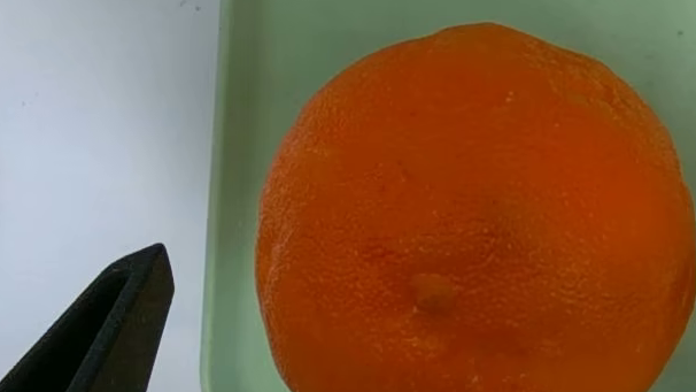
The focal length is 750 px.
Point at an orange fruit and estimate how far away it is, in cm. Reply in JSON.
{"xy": [477, 253], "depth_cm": 9.4}
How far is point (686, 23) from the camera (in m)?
0.140
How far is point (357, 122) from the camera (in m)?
0.102
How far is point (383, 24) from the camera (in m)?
0.162
